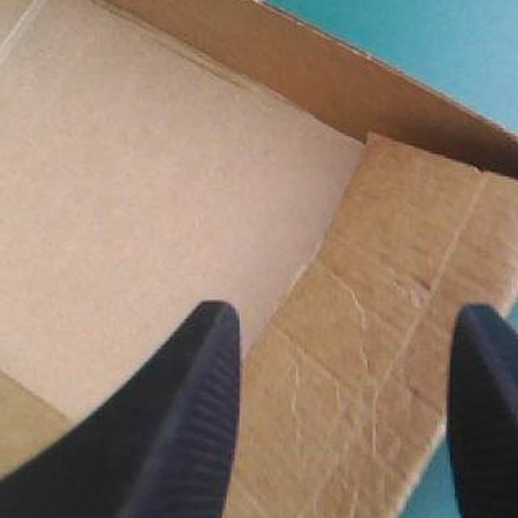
Tell me which way, left or right, the TCP should go for the box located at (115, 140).
left
would 10 cm of forward travel leave the gripper short of the box
Yep
